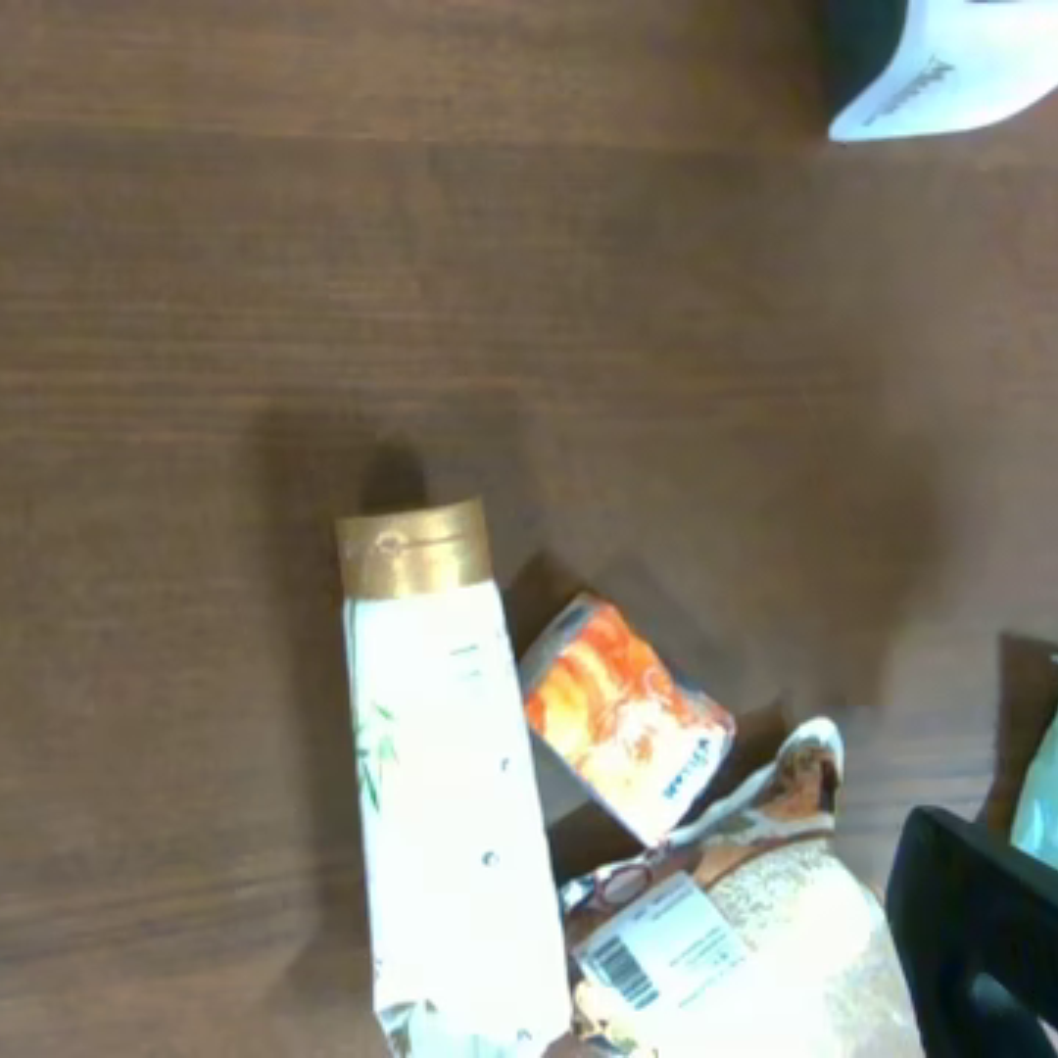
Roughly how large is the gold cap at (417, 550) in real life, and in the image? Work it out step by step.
Real size ≈ 4.4 cm
Endpoints: (342, 562), (485, 541)
Size in the image = √((485 − 342)² + (562 − 541)²) = 145 px
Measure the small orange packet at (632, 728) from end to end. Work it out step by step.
Real size ≈ 7.9 cm
Endpoints: (538, 641), (702, 793)
Size in the image = √((702 − 538)² + (793 − 641)²) = 224 px
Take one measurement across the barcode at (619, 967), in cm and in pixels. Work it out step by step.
Real size ≈ 2.3 cm
Endpoints: (603, 947), (649, 1004)
Size in the image = √((649 − 603)² + (1004 − 947)²) = 73 px
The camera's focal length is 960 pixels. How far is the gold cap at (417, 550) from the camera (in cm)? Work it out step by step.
Depth = focal length × real size ÷ size in the image = 960 × 4.4 ÷ 145 = 29.1 cm
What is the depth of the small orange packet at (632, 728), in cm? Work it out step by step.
Depth = focal length × real size ÷ size in the image = 960 × 7.9 ÷ 224 = 33.9 cm
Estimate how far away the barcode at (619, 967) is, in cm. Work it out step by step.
Depth = focal length × real size ÷ size in the image = 960 × 2.3 ÷ 73 = 30.2 cm
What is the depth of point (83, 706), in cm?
31.1
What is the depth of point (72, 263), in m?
0.306
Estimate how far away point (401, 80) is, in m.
0.330
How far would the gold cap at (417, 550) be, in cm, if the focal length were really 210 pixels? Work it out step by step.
Depth = focal length × real size ÷ size in the image = 210 × 4.4 ÷ 145 = 6.4 cm
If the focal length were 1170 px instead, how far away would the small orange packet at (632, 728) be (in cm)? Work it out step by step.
Depth = focal length × real size ÷ size in the image = 1170 × 7.9 ÷ 224 = 41.3 cm
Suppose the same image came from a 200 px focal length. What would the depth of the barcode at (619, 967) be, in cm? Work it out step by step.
Depth = focal length × real size ÷ size in the image = 200 × 2.3 ÷ 73 = 6.3 cm
